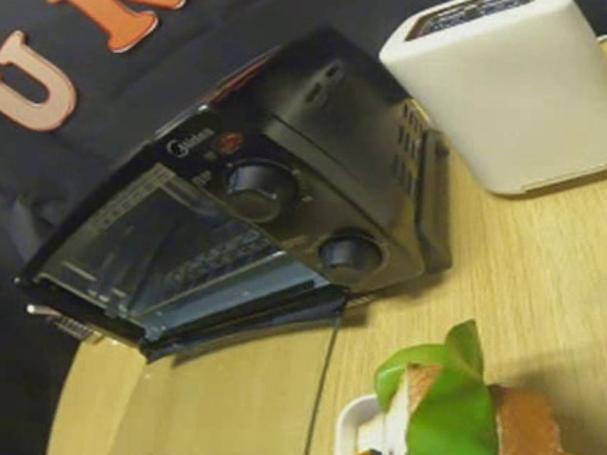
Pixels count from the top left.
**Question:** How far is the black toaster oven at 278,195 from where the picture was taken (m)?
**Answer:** 0.240 metres.

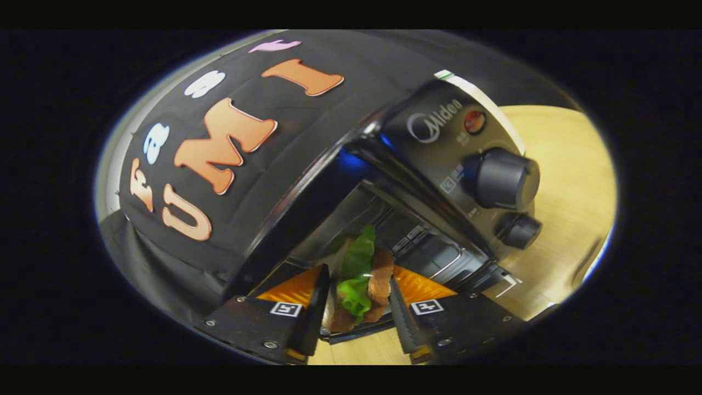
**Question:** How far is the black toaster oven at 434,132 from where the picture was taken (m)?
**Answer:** 0.078 metres.

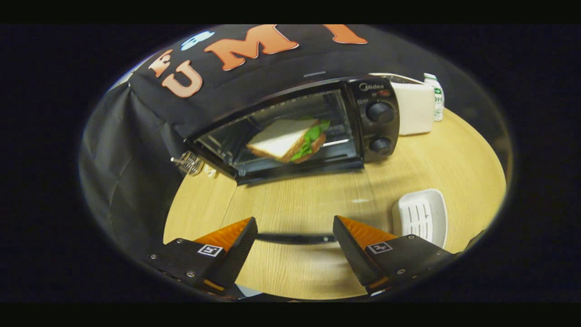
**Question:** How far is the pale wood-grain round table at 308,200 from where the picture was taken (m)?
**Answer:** 0.275 metres.

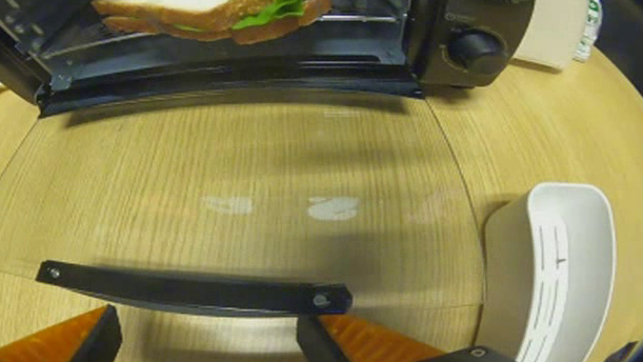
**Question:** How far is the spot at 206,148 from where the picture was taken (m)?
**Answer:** 0.226 metres.

